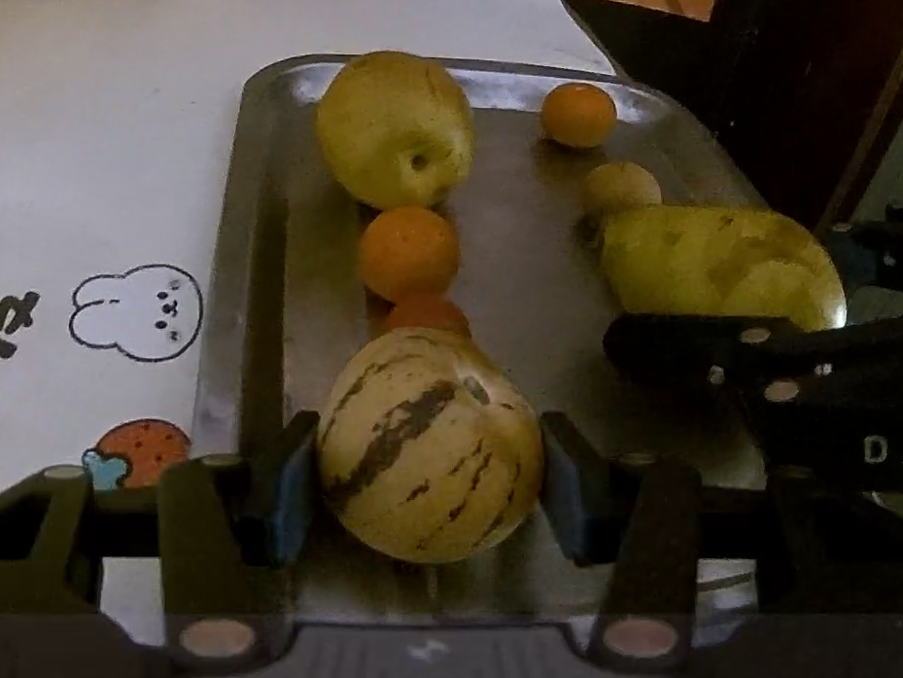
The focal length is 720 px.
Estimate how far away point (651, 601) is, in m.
0.065
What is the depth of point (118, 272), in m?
0.204
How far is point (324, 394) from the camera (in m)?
0.184
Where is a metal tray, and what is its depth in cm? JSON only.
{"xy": [290, 309], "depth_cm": 20.6}
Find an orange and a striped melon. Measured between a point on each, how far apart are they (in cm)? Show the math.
Orange: pixel (409, 252), depth ≈ 20.4 cm
Striped melon: pixel (425, 441), depth ≈ 12.1 cm
Offset in the image plane ≈ 3.3 cm
Depth offset = 20.4 - 12.1 = 8.3 cm
Distance = sqrt(offset in the image plane^2 + depth offset^2) = sqrt(3.3^2 + 8.3^2) = 8.9 cm
